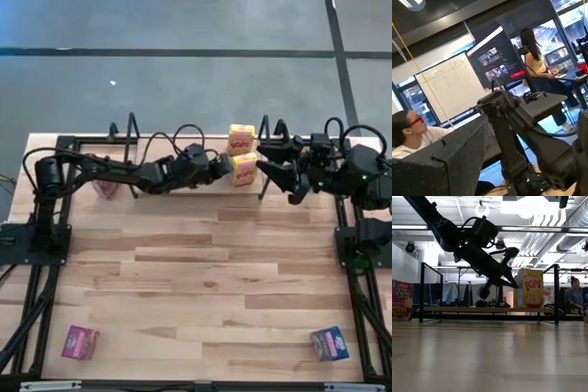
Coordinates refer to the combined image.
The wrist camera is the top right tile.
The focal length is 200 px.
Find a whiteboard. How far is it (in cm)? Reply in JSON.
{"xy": [451, 85], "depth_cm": 313.3}
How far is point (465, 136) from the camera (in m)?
0.075
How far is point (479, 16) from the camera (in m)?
3.445
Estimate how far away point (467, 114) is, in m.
3.162
